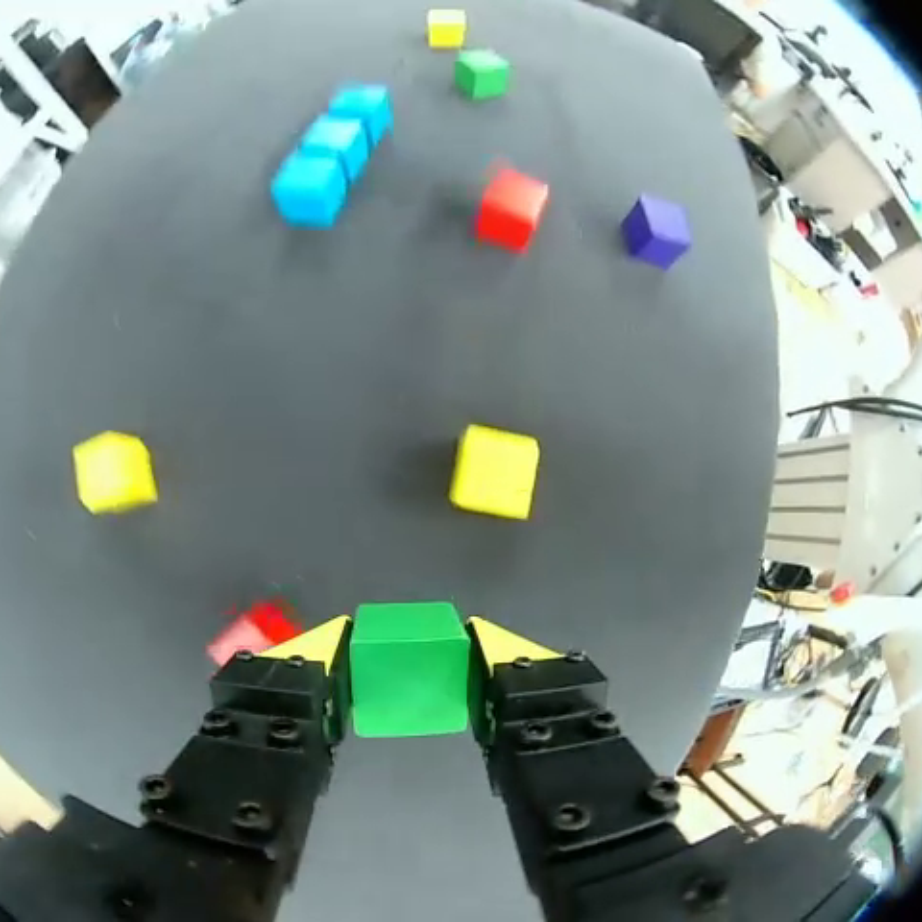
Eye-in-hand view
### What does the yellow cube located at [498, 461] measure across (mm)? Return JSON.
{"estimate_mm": 33}

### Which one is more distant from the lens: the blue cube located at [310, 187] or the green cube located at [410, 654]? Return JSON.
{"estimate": "blue cube"}

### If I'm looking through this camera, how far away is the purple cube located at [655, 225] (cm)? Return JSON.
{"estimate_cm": 16.4}

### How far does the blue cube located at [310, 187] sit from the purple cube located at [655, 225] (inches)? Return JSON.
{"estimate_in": 7.5}

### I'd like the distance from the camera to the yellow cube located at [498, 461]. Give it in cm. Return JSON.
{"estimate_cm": 15.7}

